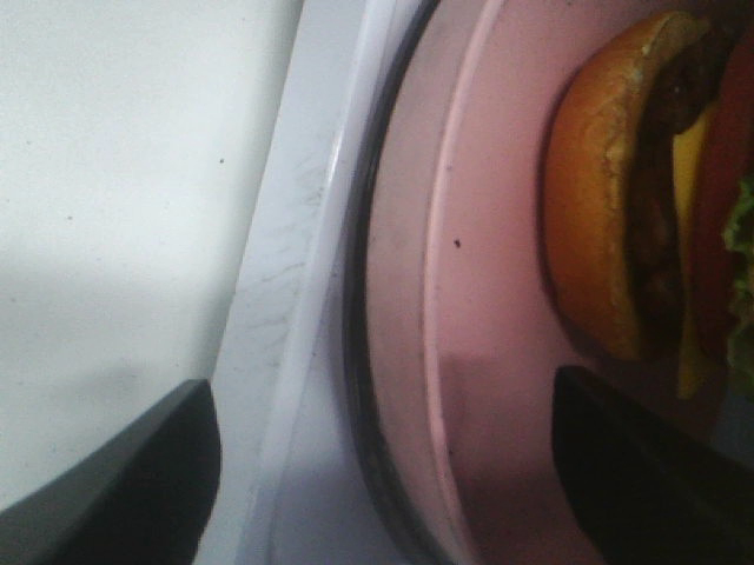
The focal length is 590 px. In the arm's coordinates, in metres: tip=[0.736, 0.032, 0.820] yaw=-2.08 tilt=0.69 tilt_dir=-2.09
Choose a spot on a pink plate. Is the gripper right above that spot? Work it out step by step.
Pink plate: at (489, 296)
Going straight down, the gripper lands at: (378, 414)
Offset right in the picture ≈ 0.056 m
Offset up in the picture ≈ 0.004 m
Picture right, in the arm's axes = (cos(yaw), sin(yaw)) = (cos(-2.08), sin(-2.08)) = (-0.487, -0.873)
Picture up, in the arm's axes = (-sin(yaw), cos(yaw)) = (0.873, -0.487)
Move = offset right * picture right + offset up * picture up = 0.056 * (-0.487, -0.873) + 0.004 * (0.873, -0.487) = (-0.024, -0.051) m
Target = tip + move = (0.736, 0.032) + (-0.024, -0.051) = (0.712, -0.019) m
Length of the move = sqrt((-0.024)^2 + (-0.051)^2) = 0.056 m
Lined up (within 0.02 m)? 0.056 >= 0.02, so no
